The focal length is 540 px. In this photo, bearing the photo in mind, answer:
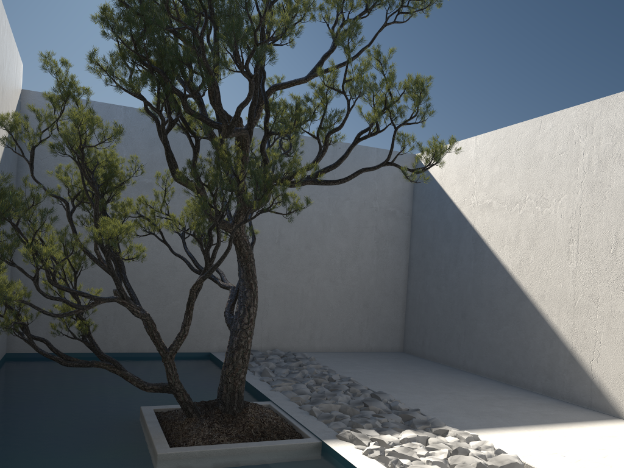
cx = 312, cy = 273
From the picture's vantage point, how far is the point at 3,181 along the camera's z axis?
2.32m

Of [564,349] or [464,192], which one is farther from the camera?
[464,192]

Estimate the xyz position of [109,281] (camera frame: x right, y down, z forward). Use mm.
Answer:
(-2248, 97, 5998)

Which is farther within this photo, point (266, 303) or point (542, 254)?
point (266, 303)

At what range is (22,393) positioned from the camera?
4.24 metres

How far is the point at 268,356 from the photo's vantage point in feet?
20.5

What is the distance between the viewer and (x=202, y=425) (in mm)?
3368

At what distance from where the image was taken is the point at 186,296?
6.33 m

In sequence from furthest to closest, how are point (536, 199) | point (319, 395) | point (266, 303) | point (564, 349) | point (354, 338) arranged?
point (354, 338) > point (266, 303) > point (536, 199) > point (564, 349) > point (319, 395)

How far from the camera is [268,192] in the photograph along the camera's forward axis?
9.17 ft

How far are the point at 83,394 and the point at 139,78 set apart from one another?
2.85 meters

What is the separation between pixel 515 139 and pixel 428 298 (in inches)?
89.1

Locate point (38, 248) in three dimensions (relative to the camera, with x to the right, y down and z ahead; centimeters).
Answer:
(-127, -11, 250)

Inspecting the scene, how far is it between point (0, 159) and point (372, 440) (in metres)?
3.80

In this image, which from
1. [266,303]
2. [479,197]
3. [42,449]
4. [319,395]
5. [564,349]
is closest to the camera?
[42,449]

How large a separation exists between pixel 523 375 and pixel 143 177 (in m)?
4.61

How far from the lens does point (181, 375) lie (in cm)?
528

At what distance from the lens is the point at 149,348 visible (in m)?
6.18

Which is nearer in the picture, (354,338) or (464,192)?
(464,192)

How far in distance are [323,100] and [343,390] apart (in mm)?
2814

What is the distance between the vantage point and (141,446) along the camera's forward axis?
3225mm

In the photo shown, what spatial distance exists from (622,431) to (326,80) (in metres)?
3.40

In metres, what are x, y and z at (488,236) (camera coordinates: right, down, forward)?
(1.98, -0.41, 6.04)
